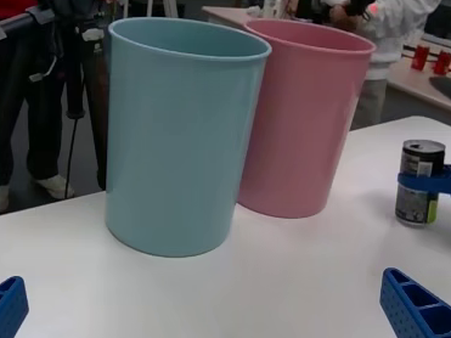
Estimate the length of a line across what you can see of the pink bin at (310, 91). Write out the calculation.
True span ~ 24.4 cm
Edge pixels: (294, 217), (312, 24)
Span in the image = sqrt((312 - 294)**2 + (217 - 24)**2) = 194 px
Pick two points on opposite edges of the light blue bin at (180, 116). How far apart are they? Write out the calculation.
True span ~ 25.2 cm
Edge pixels: (185, 256), (190, 21)
Span in the image = sqrt((190 - 185)**2 + (256 - 21)**2) = 235 px
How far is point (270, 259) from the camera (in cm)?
50.3
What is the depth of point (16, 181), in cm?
183.0
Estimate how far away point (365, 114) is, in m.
1.378
